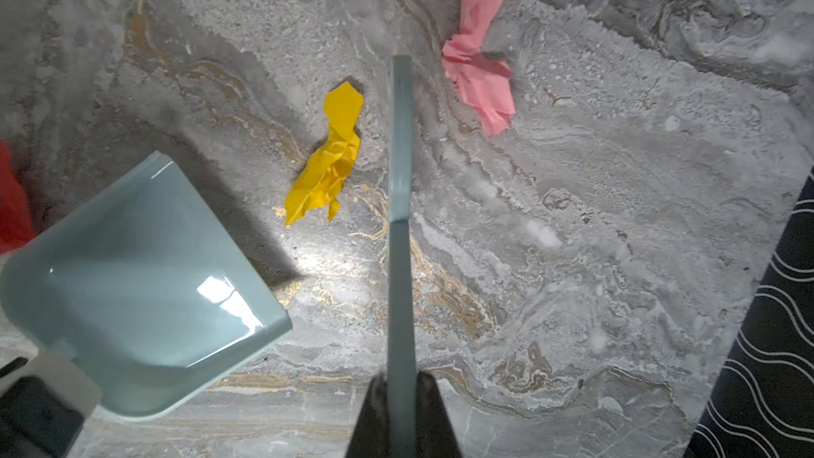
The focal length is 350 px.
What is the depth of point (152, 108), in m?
0.215
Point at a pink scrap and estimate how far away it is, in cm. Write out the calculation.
Position in the image: (481, 75)
Opposite edges: (443, 65), (503, 61)
Apparent span = √((503 - 443)² + (65 - 61)²) = 60 px
Real span ≈ 3.8 cm
Distance from the camera = focal length × real span / apparent span = 350 × 3.8 / 60 = 22.2 cm
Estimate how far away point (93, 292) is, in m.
0.219
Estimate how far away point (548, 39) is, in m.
0.224
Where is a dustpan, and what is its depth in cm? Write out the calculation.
Position in the image: (132, 291)
Opposite edges: (73, 212), (200, 389)
Apparent span = √((200 - 73)² + (389 - 212)²) = 218 px
Real span ≈ 12.9 cm
Distance from the camera = focal length × real span / apparent span = 350 × 12.9 / 218 = 20.7 cm
